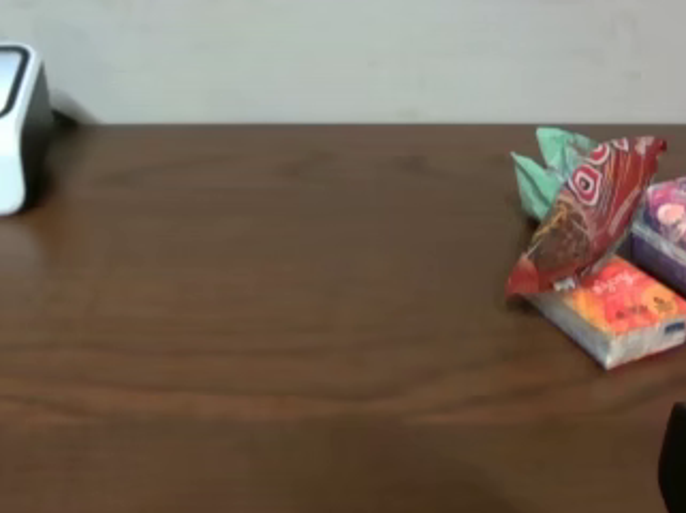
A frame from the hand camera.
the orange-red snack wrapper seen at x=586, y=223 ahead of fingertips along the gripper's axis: 0.272 meters
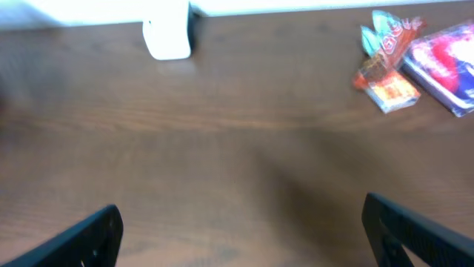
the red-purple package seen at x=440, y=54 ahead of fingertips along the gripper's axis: 0.304 meters
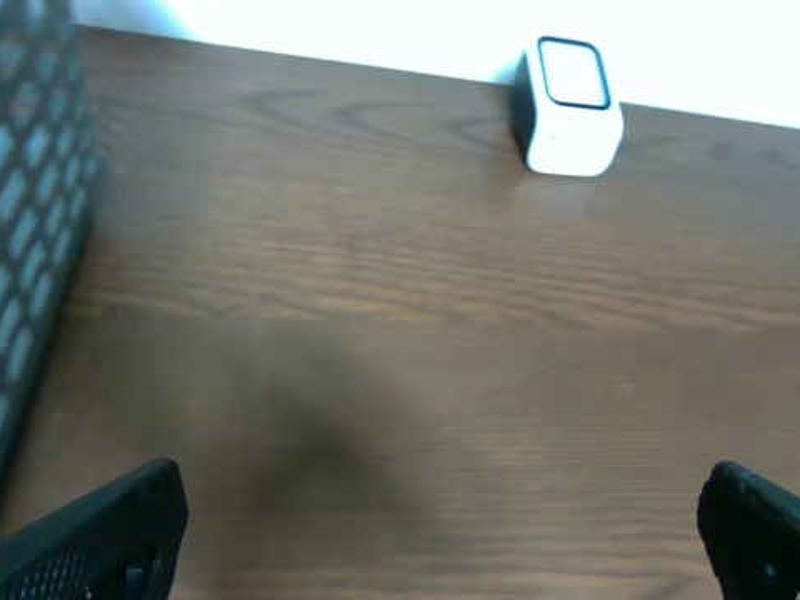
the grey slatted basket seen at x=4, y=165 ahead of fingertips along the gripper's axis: 0.154 meters
